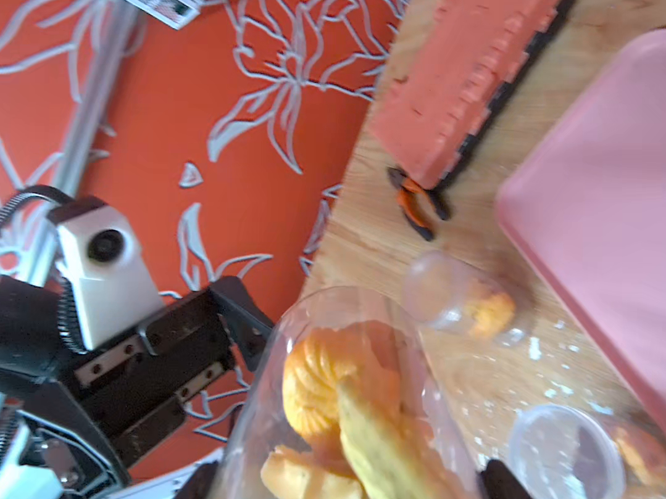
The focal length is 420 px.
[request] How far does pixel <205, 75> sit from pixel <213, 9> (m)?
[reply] 0.097
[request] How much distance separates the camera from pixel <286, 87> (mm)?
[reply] 762
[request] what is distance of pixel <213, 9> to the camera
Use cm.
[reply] 68.2
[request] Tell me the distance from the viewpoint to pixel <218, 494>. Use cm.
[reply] 8.0
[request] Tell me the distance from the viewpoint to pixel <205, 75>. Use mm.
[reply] 698
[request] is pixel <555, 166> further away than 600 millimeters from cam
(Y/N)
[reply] N
